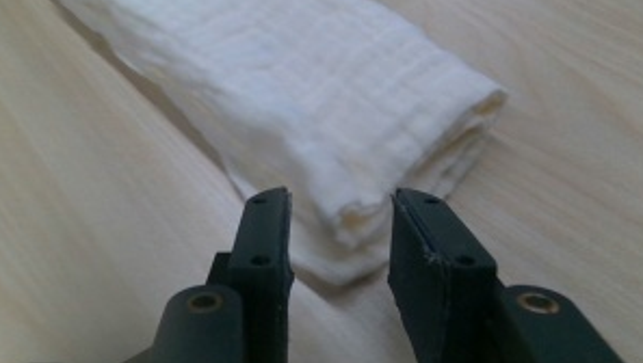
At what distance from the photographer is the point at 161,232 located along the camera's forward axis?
0.436 feet

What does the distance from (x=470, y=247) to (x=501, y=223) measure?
5.8 centimetres

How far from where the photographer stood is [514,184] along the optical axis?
13.5 cm

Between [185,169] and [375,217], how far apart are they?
6.9cm

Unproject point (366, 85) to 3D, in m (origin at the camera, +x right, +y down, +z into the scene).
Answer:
(0.012, -0.026, 0.127)

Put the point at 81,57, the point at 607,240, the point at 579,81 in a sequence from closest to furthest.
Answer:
the point at 607,240
the point at 579,81
the point at 81,57

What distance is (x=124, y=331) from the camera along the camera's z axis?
4.65 inches

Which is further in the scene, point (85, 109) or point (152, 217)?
point (85, 109)

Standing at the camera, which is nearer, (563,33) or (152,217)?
(152,217)

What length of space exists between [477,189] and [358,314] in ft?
0.163

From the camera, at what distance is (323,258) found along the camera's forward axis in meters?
0.113

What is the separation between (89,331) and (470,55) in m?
0.146

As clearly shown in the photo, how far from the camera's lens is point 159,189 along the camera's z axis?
141 millimetres

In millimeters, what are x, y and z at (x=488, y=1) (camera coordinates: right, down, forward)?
(61, -67, 179)

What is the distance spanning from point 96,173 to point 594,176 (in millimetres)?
148

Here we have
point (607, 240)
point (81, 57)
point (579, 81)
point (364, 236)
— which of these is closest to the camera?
point (364, 236)

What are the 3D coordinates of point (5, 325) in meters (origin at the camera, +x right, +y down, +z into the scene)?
(-0.085, 0.039, 0.121)

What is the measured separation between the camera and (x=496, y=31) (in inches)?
6.69

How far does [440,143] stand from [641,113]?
77mm

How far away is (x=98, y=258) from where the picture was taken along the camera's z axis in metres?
0.130

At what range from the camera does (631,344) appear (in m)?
0.111

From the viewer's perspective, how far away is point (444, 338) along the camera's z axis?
7.2 centimetres

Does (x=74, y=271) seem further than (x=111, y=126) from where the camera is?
No
